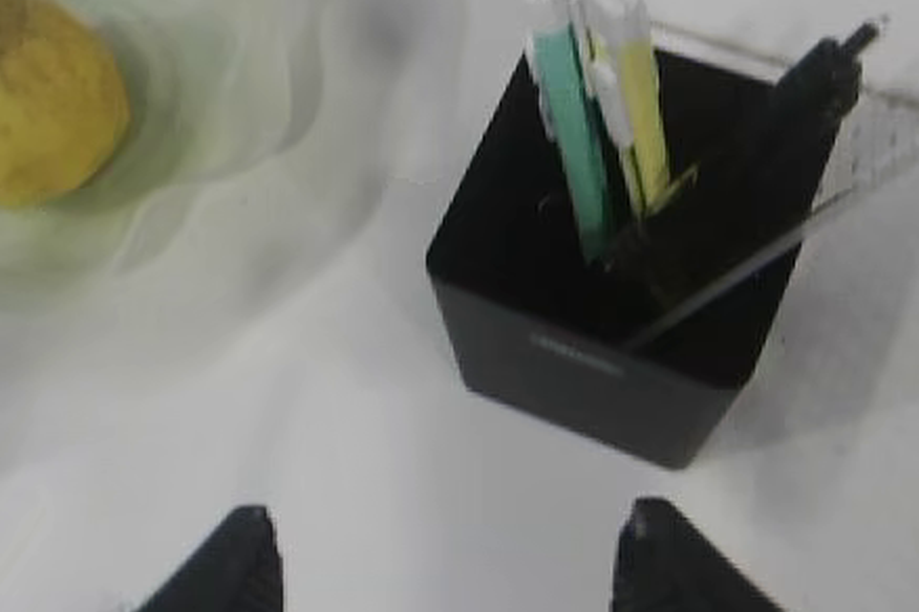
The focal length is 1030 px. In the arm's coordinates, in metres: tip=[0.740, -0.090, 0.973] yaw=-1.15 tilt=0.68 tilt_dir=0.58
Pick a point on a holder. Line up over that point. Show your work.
Holder: pixel (536, 319)
Going straight down, the gripper lands at: (512, 551)
Offset right in the picture ≈ 0.010 m
Offset up in the picture ≈ 0.047 m
Picture right, in the arm's axes = (cos(yaw), sin(yaw)) = (cos(-1.15), sin(-1.15)) = (0.408, -0.913)
Picture up, in the arm's axes = (-sin(yaw), cos(yaw)) = (0.913, 0.408)
Move = offset right * picture right + offset up * picture up = 0.010 * (0.408, -0.913) + 0.047 * (0.913, 0.408) = (0.047, 0.010) m
Target = tip + move = (0.740, -0.090) + (0.047, 0.010) = (0.787, -0.080) m
Distance to move = sqrt(0.047^2 + 0.010^2) = 0.048 m
Already lined up (within 0.02 m)? 0.048 >= 0.02, so no
